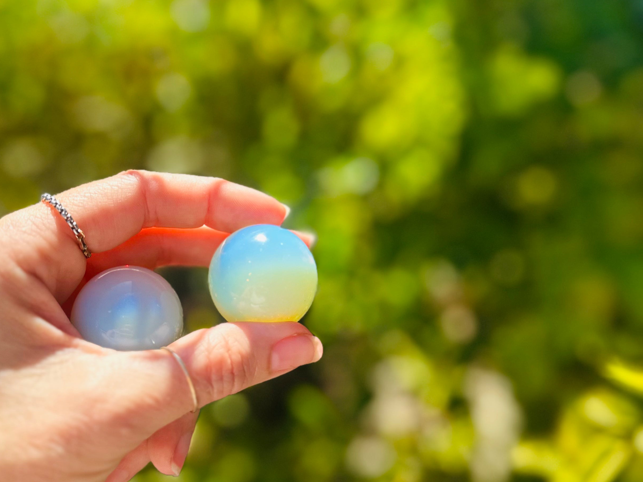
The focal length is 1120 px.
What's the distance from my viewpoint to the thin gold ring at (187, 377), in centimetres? Approximately 31.5 centimetres.
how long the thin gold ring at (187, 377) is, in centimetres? Probably 1.9 centimetres.
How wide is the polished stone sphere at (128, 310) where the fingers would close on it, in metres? Approximately 0.033 metres.
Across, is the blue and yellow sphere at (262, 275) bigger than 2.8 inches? no
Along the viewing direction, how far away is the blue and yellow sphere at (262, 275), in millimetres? Looks like 327 millimetres.
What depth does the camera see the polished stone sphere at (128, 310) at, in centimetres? Depth: 33.0 centimetres.
